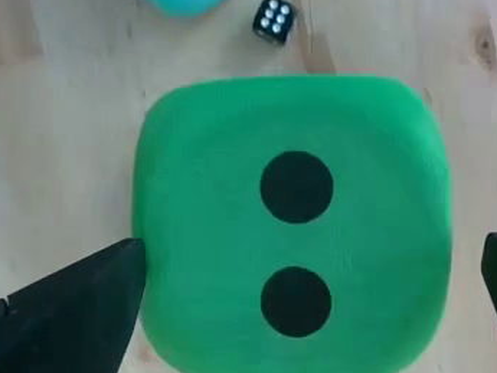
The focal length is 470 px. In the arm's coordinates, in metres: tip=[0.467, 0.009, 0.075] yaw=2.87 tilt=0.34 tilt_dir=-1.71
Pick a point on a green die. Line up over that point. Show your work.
Green die: pixel (291, 176)
Spot straight below the gripper: (327, 263)
Offset right in the image ≈ -0.009 m
Offset up in the image ≈ 0.020 m
Image right, in the arm's axes = (cos(yaw), sin(yaw)) = (cos(2.87), sin(2.87)) = (-0.963, 0.268)
Image up, in the arm's axes = (-sin(yaw), cos(yaw)) = (-0.268, -0.963)
Move = offset right × image right + offset up × image up = -0.009 × (-0.963, 0.268) + 0.020 × (-0.268, -0.963) = (0.003, -0.022) m
Goal = tip + move = (0.467, 0.009) + (0.003, -0.022) = (0.470, -0.013) m
Distance to move = √(0.003² + (-0.022)²) = 0.022 m
Lined up before moving (within 0.02 m)? 0.022 ≥ 0.02, so no
